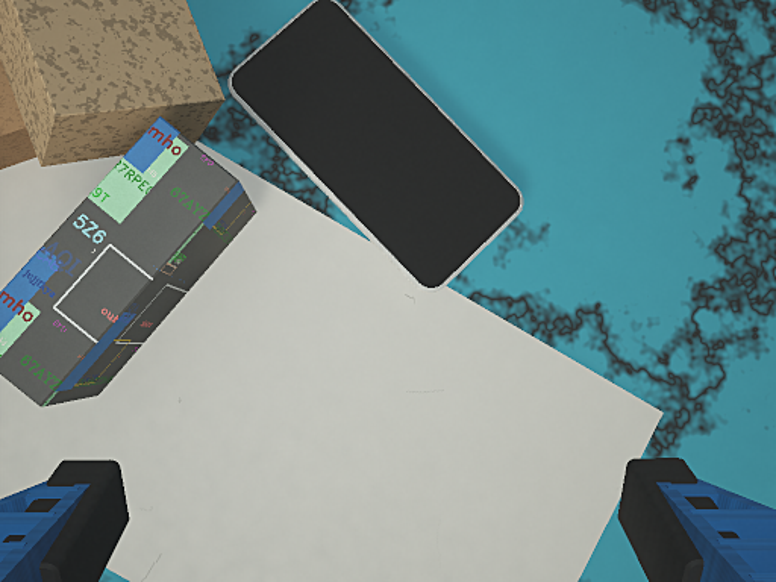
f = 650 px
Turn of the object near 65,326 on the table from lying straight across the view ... 51°
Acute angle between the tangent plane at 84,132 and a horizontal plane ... 90°
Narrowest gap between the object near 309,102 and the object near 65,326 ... 3.1 centimeters
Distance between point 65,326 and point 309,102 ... 15.8 centimeters
